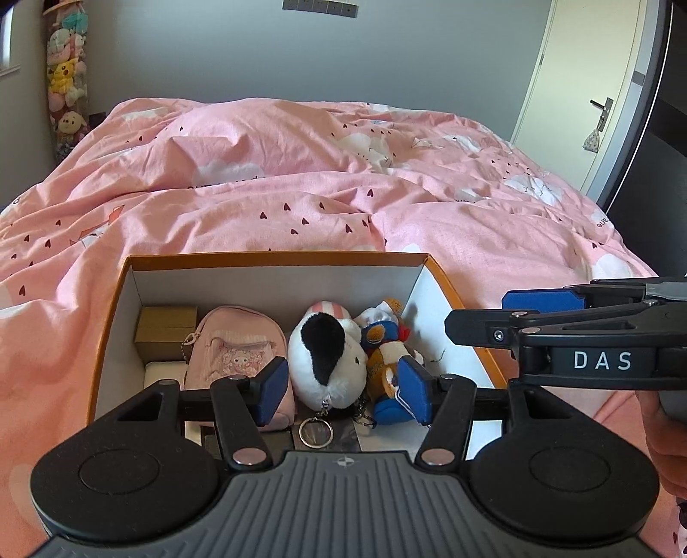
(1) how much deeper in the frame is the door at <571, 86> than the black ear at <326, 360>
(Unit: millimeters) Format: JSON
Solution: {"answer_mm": 1255}
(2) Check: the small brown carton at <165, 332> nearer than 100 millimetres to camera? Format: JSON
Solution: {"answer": false}
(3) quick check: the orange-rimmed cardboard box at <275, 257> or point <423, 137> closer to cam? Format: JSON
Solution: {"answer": "orange-rimmed cardboard box at <275, 257>"}
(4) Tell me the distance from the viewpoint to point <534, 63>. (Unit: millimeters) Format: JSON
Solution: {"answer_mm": 1711}
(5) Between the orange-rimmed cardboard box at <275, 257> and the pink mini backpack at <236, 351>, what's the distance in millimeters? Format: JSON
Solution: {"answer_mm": 88}
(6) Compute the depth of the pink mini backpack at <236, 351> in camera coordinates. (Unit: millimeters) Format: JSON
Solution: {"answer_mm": 256}
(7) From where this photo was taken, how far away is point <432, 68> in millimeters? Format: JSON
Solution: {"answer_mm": 1701}
